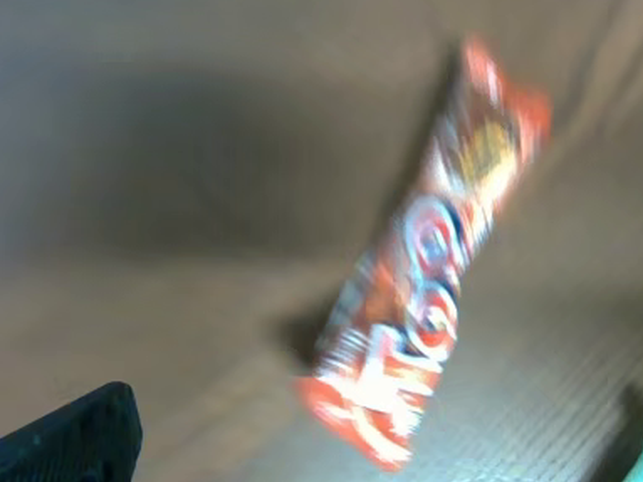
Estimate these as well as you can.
Input: how far is the red snack bar at 427,257 from the wooden table at 108,123 in real life
Output: about 150 millimeters
Input: The surface at 229,172 is how far from the surface at 0,239?
Output: about 96 millimeters
Input: camera to the surface at 0,239 distance pls
Output: about 243 millimeters
Input: Give the depth of the surface at 381,471 relative to the camera.
Output: about 223 millimeters
Input: Between the surface at 381,471 and the surface at 57,113, what's the distance?
Output: about 205 millimeters
